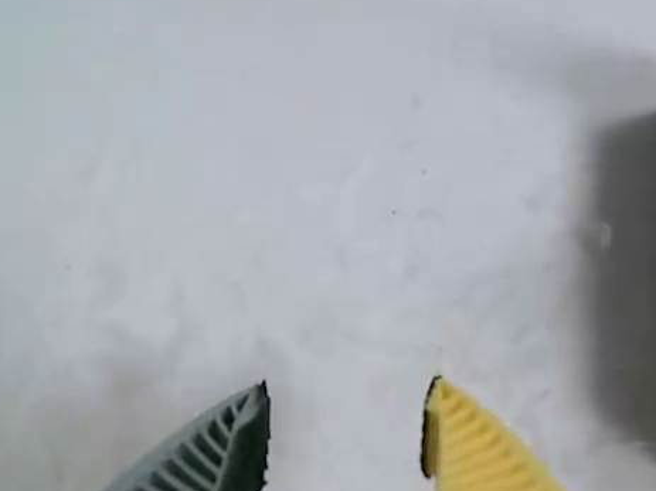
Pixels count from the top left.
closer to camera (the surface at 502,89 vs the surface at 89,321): The surface at 89,321.
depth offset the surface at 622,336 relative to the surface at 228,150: -0.031m.
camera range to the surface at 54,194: 0.206m.
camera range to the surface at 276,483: 0.162m.
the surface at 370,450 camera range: 0.167m.
